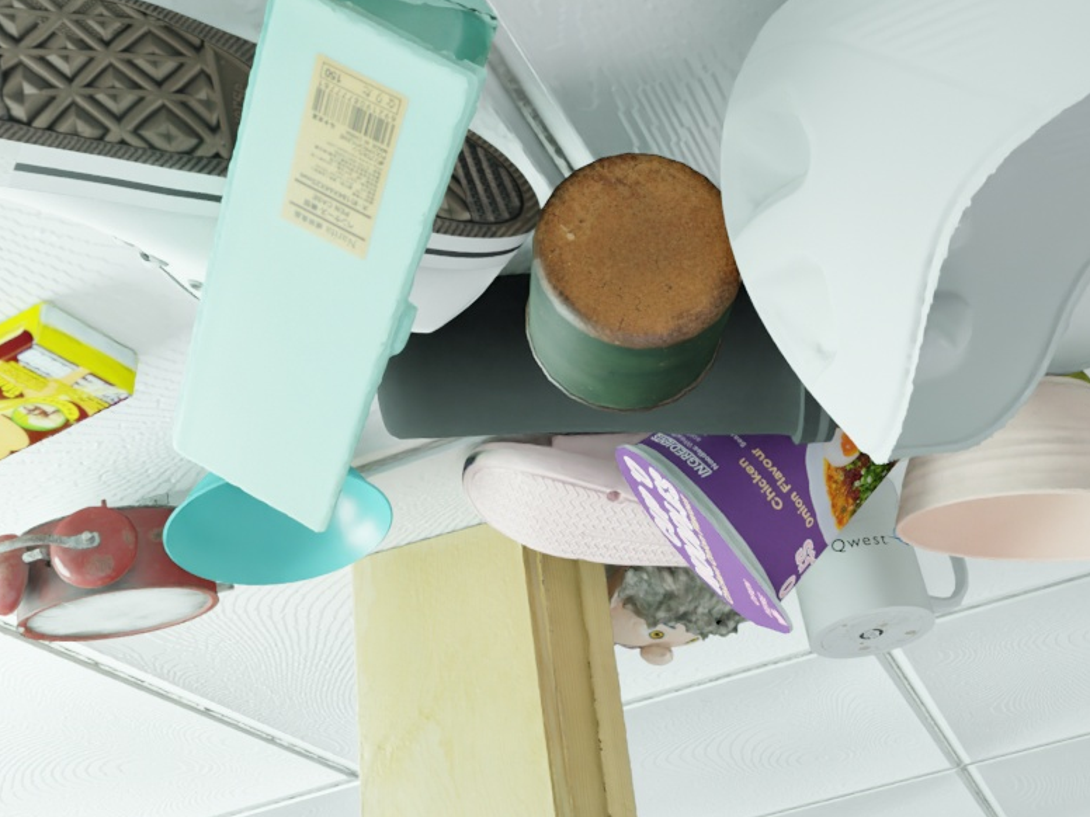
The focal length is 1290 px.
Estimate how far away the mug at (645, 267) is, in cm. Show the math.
Edge pixels: (631, 154), (631, 410)
Actual span across the line of sight ~ 10.4 cm
Span in the image = 410 - 154 = 256 px
Distance from the camera = focal length * actual span / span in the image = 1290 * 10.4 / 256 = 52.4 cm
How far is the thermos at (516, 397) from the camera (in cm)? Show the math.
Edge pixels: (378, 412), (827, 415)
Actual span across the line of sight ~ 21.3 cm
Span in the image = sqrt((827 - 378)**2 + (415 - 412)**2) = 449 px
Distance from the camera = focal length * actual span / span in the image = 1290 * 21.3 / 449 = 61.2 cm
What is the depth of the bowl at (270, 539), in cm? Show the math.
Edge pixels: (162, 532), (391, 525)
Actual span across the line of sight ~ 12.8 cm
Span in the image = sqrt((391 - 162)**2 + (532 - 525)**2) = 229 px
Distance from the camera = focal length * actual span / span in the image = 1290 * 12.8 / 229 = 72.1 cm
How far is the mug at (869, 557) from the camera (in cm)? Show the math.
Edge pixels: (826, 657), (951, 559)
Actual span across the line of sight ~ 10.7 cm
Span in the image = sqrt((951 - 826)**2 + (657 - 559)**2) = 159 px
Distance from the camera = focal length * actual span / span in the image = 1290 * 10.7 / 159 = 86.8 cm
